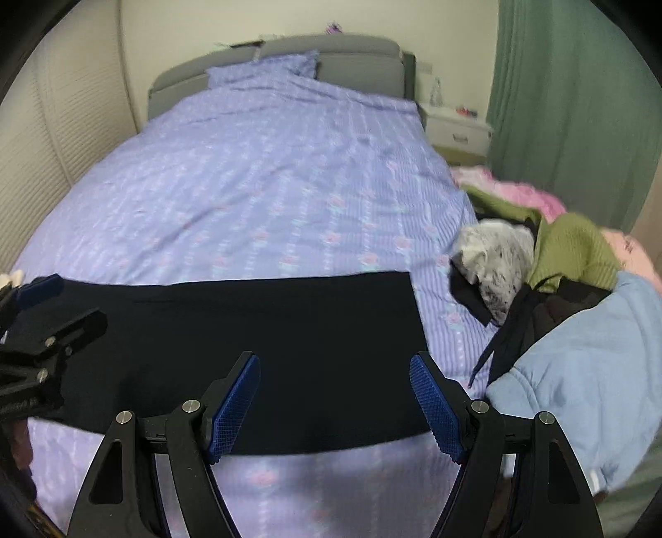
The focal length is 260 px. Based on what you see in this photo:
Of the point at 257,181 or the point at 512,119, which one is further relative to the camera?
the point at 512,119

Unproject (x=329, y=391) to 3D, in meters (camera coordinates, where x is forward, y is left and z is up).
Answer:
(0.232, 0.005, -0.104)

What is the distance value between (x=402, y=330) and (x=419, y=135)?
774 millimetres

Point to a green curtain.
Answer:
[571, 104]

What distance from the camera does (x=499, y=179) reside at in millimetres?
1229

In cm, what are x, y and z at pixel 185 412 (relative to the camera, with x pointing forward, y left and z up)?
(6.4, 4.8, -4.1)

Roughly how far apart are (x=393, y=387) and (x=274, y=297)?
16.7 cm

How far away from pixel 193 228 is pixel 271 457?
1.199 ft

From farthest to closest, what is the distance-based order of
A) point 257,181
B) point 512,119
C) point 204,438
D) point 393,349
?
point 512,119 > point 257,181 > point 393,349 > point 204,438

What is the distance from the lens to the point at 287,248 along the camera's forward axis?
347mm

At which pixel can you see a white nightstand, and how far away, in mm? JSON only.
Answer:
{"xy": [455, 124], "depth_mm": 1253}

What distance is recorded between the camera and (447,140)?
1.340 m

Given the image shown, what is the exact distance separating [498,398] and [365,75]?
154.8cm

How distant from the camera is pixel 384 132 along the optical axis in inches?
27.98

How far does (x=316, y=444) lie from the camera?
7.92 inches

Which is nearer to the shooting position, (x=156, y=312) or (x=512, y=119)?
(x=156, y=312)

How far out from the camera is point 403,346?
0.855 ft

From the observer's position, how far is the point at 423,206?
1.329 ft

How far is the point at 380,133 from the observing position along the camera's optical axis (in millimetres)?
693
